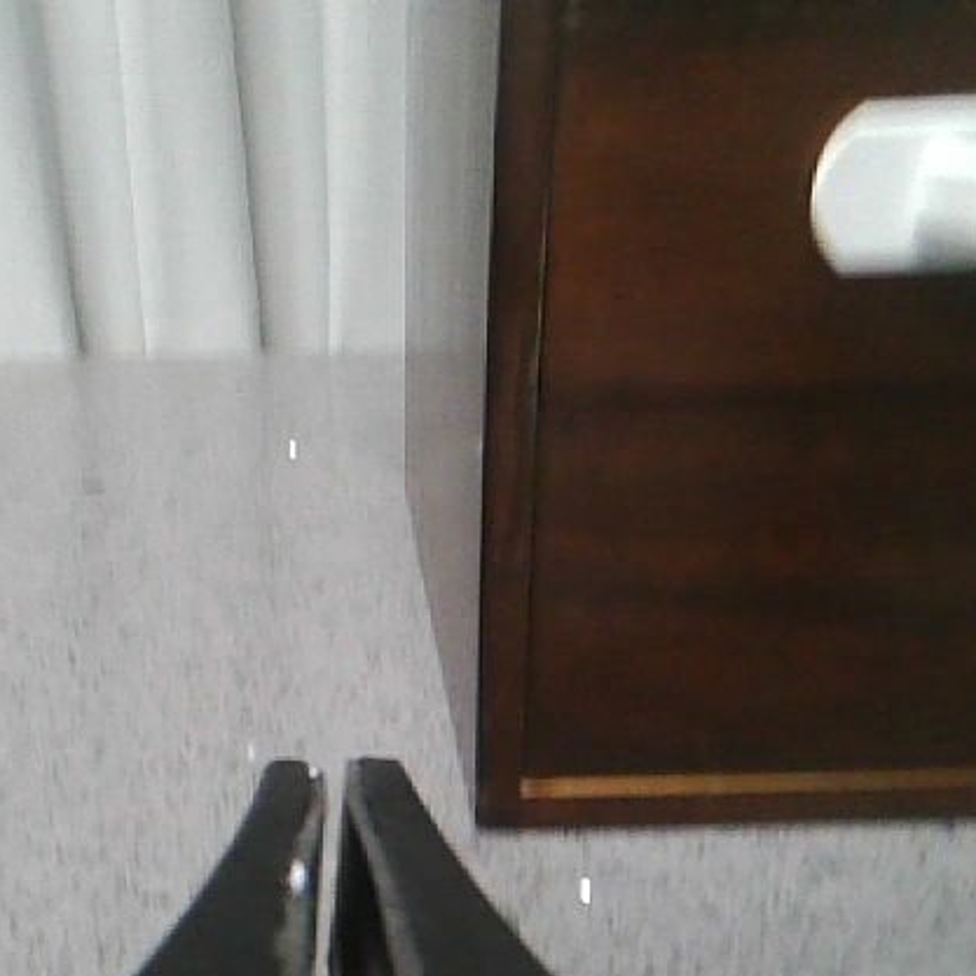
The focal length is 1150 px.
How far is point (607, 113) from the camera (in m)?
0.244
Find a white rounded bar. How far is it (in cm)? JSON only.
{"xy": [951, 176], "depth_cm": 23.7}
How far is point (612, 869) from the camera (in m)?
0.303
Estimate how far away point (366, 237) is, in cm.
79.5
